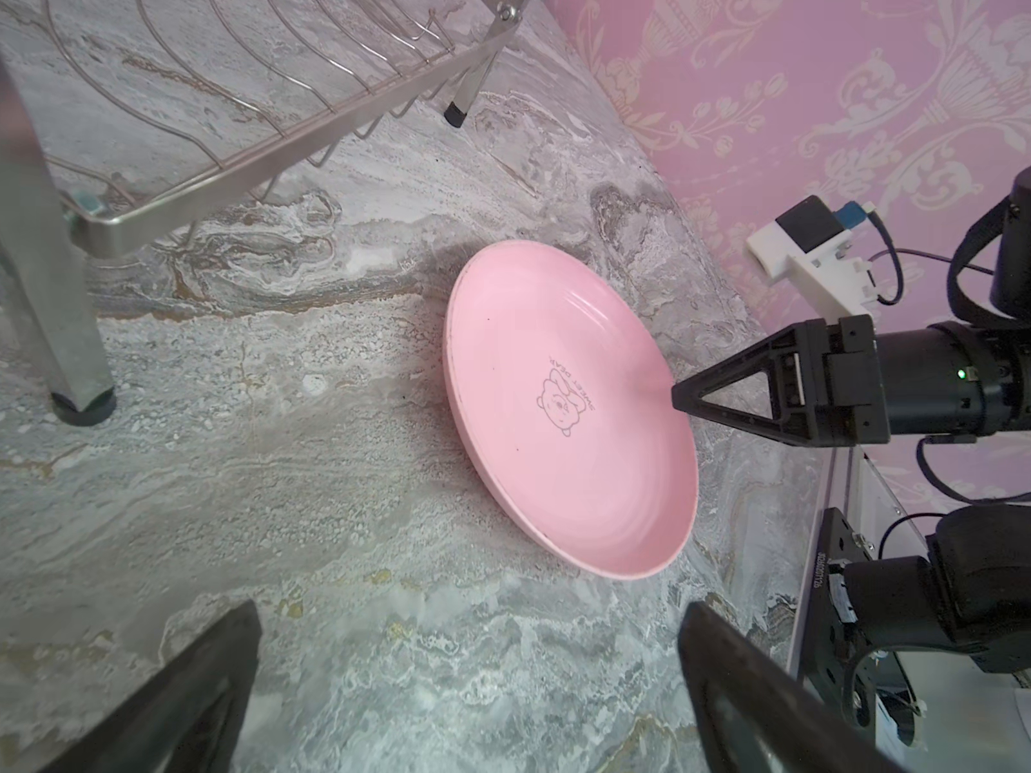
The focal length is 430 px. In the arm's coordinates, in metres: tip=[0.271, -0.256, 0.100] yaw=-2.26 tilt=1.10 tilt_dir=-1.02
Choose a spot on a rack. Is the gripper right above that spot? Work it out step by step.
Rack: at (75, 400)
Going straight down, the gripper lands at: (330, 641)
Offset right in the image ≈ -0.095 m
Offset up in the image ≈ 0.058 m
Image right, in the arm's axes = (cos(yaw), sin(yaw)) = (cos(-2.26), sin(-2.26)) = (-0.636, -0.772)
Image up, in the arm's axes = (-sin(yaw), cos(yaw)) = (0.772, -0.636)
Move = offset right × image right + offset up × image up = -0.095 × (-0.636, -0.772) + 0.058 × (0.772, -0.636) = (0.105, 0.036) m
Target = tip + move = (0.271, -0.256) + (0.105, 0.036) = (0.376, -0.220) m
Distance to move = √(0.105² + 0.036²) = 0.111 m
Lined up (within 0.02 m)? 0.111 ≥ 0.02, so no
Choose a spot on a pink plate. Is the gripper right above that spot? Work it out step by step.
Pink plate: at (565, 413)
Going straight down, the gripper lands at: (330, 641)
Offset right in the image ≈ 0.130 m
Offset up in the image ≈ 0.119 m
Image right, in the arm's axes = (cos(yaw), sin(yaw)) = (cos(-2.26), sin(-2.26)) = (-0.636, -0.772)
Image up, in the arm's axes = (-sin(yaw), cos(yaw)) = (0.772, -0.636)
Move = offset right × image right + offset up × image up = 0.130 × (-0.636, -0.772) + 0.119 × (0.772, -0.636) = (0.009, -0.176) m
Target = tip + move = (0.271, -0.256) + (0.009, -0.176) = (0.280, -0.432) m
Distance to move = √(0.009² + (-0.176)²) = 0.176 m
Lined up (within 0.02 m)? 0.176 ≥ 0.02, so no
